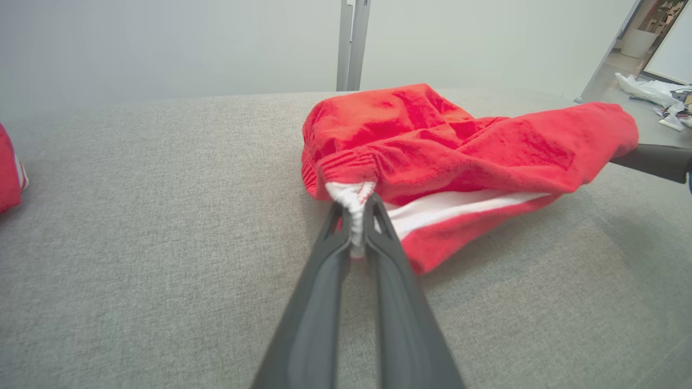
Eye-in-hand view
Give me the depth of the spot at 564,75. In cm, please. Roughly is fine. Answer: 103 centimeters
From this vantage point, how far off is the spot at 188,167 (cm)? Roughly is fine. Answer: 25 centimeters
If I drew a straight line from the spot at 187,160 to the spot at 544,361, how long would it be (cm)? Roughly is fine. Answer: 33 centimeters
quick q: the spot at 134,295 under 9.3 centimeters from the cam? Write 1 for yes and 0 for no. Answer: 0
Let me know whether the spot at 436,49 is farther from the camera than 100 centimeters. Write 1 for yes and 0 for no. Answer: 0
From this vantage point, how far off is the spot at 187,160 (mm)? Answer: 253 millimeters
